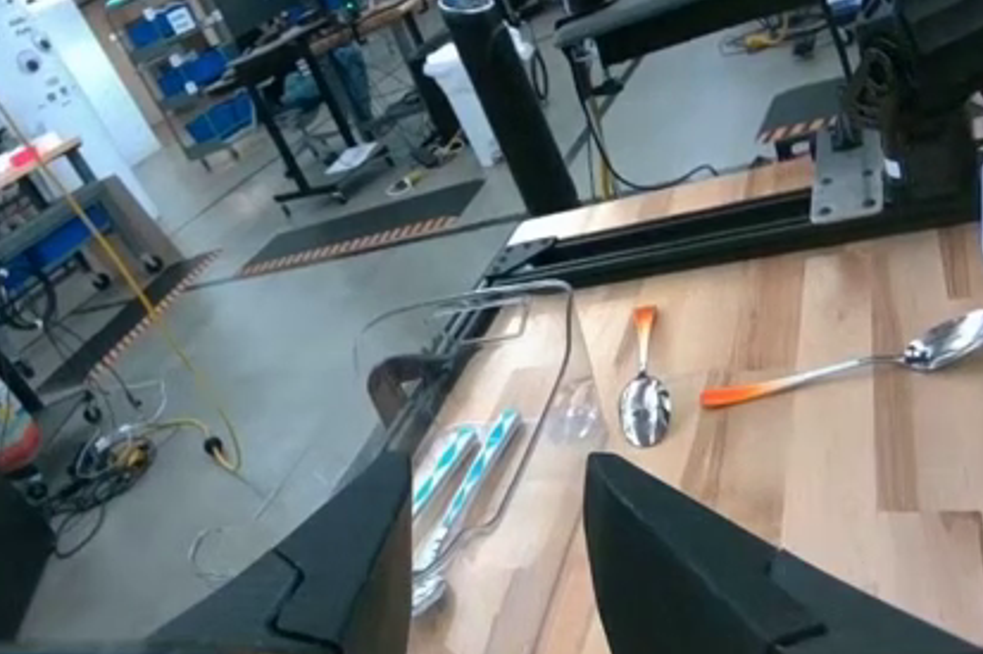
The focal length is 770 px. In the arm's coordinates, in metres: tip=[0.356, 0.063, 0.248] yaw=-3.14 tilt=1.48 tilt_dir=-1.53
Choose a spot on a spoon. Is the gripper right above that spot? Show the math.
Spoon: at (965, 331)
Where the gripper would land: below the picture
Gap right in the picture ~ 0.230 m
Gap up in the picture ~ 0.314 m
Picture right, in the arm's axes = (cos(yaw), sin(yaw)) = (cos(-3.14), sin(-3.14)) = (-1.000, -0.002)
Picture up, in the arm's axes = (-sin(yaw), cos(yaw)) = (0.002, -1.000)
Move = gap right * picture right + gap up * picture up = 0.230 * (-1.000, -0.002) + 0.314 * (0.002, -1.000) = (-0.229, -0.314) m
Target = tip + move = (0.356, 0.063) + (-0.229, -0.314) = (0.127, -0.251) m
Length of the move = sqrt((-0.229)**2 + (-0.314)**2) = 0.389 m
Lined up (within 0.02 m)? 0.389 >= 0.02, so no
